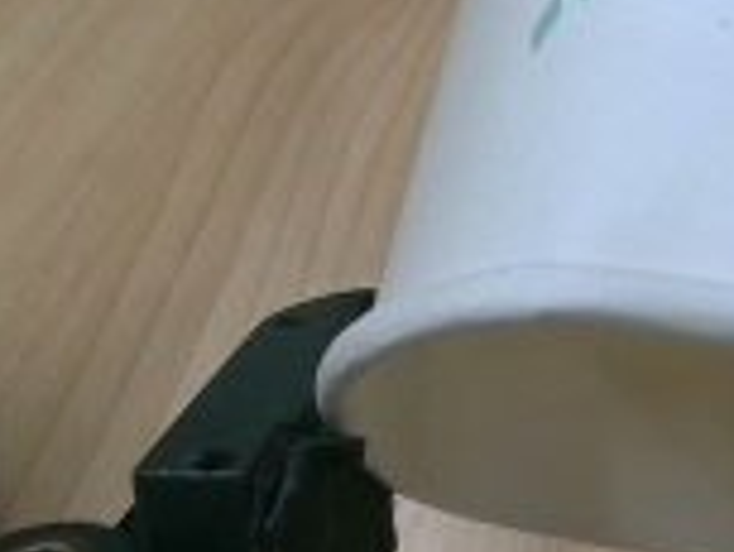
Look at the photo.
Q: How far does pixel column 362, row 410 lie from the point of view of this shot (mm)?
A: Looks like 80 millimeters.
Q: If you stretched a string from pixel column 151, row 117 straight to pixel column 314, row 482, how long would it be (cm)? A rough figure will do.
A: I'd say 21 centimeters.
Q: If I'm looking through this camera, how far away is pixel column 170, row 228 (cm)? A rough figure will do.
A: Somewhere near 25 centimeters.
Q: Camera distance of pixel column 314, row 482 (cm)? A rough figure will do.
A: It's 8 centimeters away.
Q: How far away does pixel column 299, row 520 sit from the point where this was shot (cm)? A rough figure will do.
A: Approximately 8 centimeters.
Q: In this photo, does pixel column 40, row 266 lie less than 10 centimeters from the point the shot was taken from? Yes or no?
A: no
